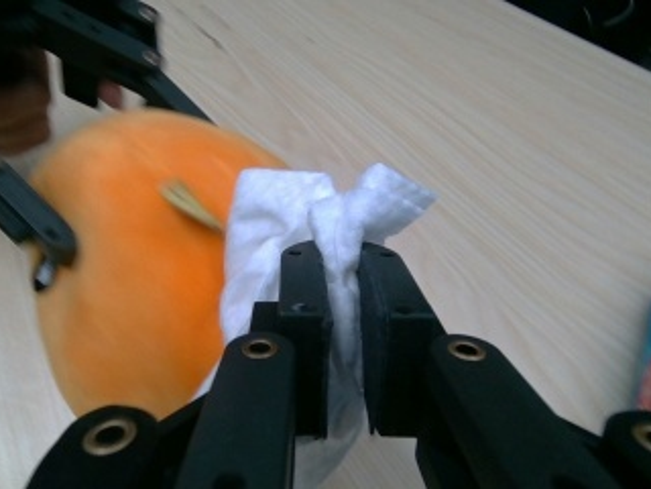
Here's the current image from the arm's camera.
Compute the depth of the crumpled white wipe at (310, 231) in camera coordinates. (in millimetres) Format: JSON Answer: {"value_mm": 108}
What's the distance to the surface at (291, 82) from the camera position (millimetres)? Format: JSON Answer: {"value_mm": 365}
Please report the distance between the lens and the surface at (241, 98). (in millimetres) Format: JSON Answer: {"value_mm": 342}
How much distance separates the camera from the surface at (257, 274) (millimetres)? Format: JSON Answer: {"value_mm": 101}
